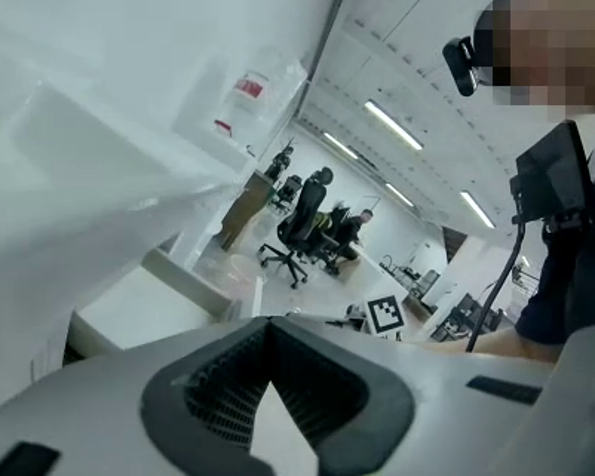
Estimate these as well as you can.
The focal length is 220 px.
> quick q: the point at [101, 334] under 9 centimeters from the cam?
No
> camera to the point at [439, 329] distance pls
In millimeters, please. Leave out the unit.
4999
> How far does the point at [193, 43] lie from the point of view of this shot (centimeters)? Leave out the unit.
61.7
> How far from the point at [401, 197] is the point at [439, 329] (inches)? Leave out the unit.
136.5
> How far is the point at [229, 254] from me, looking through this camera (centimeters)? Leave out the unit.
204.8
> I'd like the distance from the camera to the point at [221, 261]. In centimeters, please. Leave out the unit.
185.0
